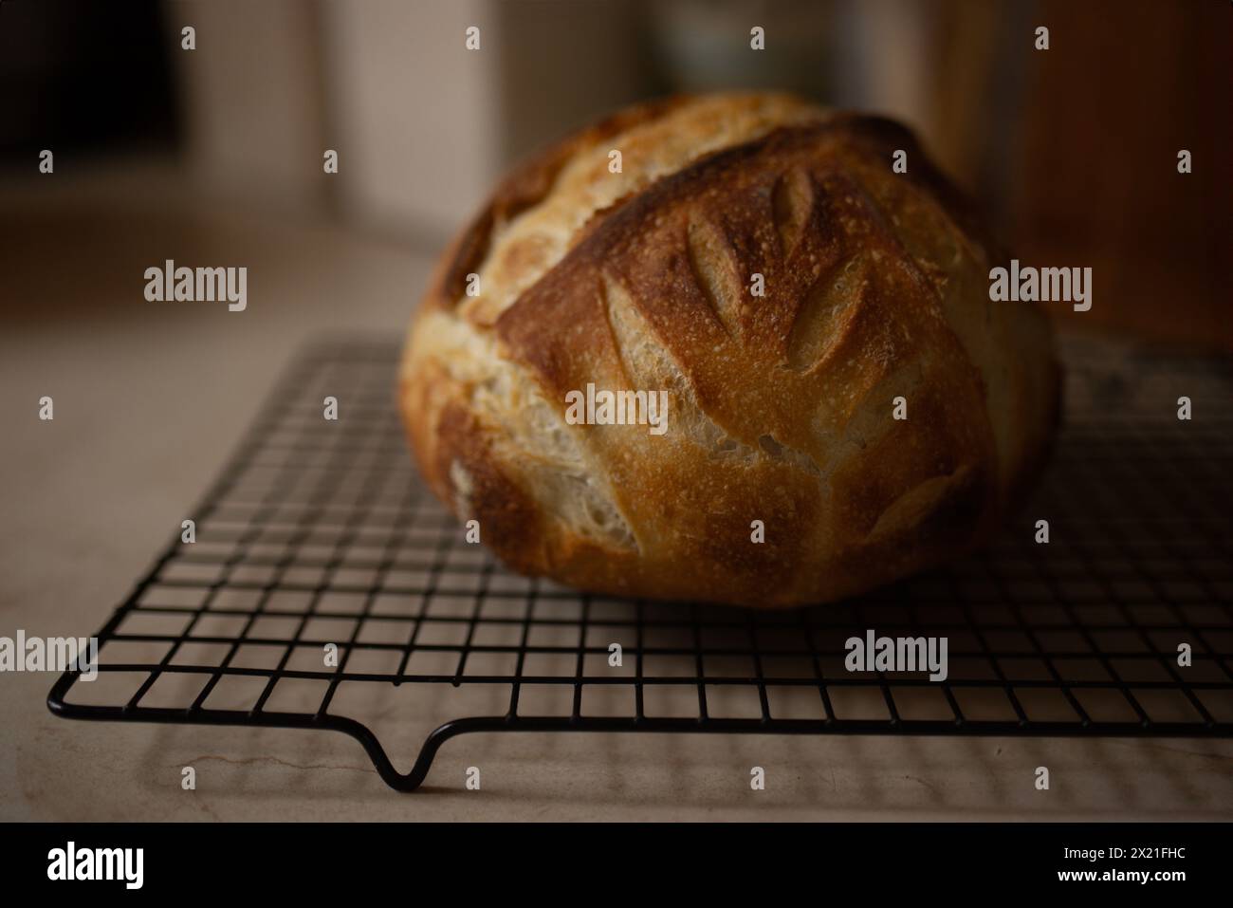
How much further from the lens than the surface at <778, 343> is the surface at <1141, 421>? In centimetres, please. Digits only. -> 18.6
What's the z-distance of the surface at <813, 348> from the camera? In centimetres, please. Digits only. -> 46.3
What's the z-distance of the bread loaf from the camera? In centimetres, please. Digits only. -> 45.7
At what distance from the camera does the surface at <960, 407> appear? In centimetres, please. Digits only. -> 47.2
Say how far the surface at <778, 343> is from the bread loaf located at <740, 370>. In centimetres, please. Digits only. -> 1.4
Between the surface at <960, 407> and the surface at <813, 348>, what's the distance? In centimetres, please. Digits only. -> 5.0
